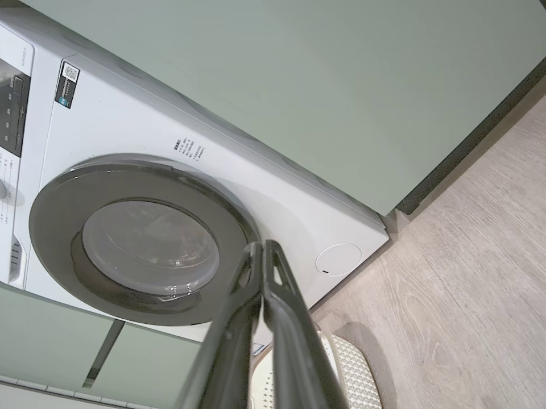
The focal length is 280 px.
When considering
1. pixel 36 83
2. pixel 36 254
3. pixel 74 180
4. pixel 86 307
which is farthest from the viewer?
pixel 86 307

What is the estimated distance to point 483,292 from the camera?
0.462 meters

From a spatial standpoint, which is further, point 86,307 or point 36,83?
point 86,307

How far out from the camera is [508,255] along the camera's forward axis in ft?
1.490

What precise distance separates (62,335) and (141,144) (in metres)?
0.704

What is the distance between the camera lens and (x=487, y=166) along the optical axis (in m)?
0.554

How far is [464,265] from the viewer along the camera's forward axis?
0.508 m

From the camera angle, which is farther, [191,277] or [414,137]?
[191,277]

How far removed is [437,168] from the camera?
22.18 inches

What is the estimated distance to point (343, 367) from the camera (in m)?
0.505

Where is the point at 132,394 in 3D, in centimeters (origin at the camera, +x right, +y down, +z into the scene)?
(-54.8, 74.3, 103.3)

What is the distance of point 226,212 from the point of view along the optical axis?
51.7 centimetres

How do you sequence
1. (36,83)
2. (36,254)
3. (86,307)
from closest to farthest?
1. (36,83)
2. (36,254)
3. (86,307)

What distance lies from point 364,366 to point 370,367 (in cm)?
5.0

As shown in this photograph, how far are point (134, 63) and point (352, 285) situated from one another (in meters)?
0.674

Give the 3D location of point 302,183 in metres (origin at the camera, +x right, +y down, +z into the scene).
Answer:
(0.059, -0.041, 0.551)

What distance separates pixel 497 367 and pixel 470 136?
15.43 inches

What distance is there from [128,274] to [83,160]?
32.7 centimetres

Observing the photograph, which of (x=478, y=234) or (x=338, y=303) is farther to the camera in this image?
(x=338, y=303)

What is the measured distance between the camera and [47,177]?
48.4 centimetres

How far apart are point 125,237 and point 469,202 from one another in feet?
2.390

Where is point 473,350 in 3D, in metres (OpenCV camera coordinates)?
(0.317, 0.231, 0.438)

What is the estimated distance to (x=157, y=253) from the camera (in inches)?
26.03
